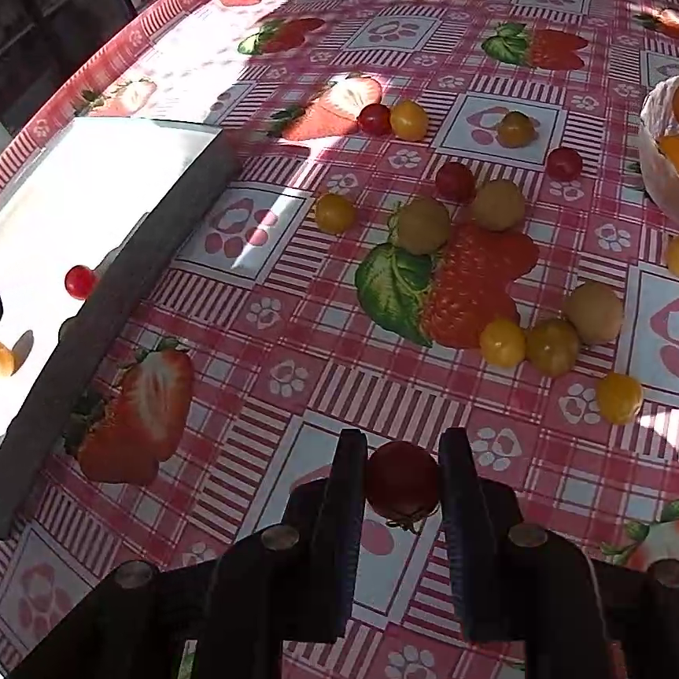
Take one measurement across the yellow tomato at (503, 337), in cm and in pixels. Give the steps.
Physical size ≈ 2.0 cm
Edge pixels: (503, 319), (503, 367)
Size in pixels = 367 − 319 = 48 px
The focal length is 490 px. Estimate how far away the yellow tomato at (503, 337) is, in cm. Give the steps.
Distance = focal length × physical size / size in pixels = 490 × 2.0 / 48 = 20.4 cm
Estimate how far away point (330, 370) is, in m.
0.216
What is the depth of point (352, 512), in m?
0.085
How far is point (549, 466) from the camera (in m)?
0.179
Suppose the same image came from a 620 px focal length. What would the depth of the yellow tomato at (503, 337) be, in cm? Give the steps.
Distance = focal length × physical size / size in pixels = 620 × 2.0 / 48 = 25.8 cm
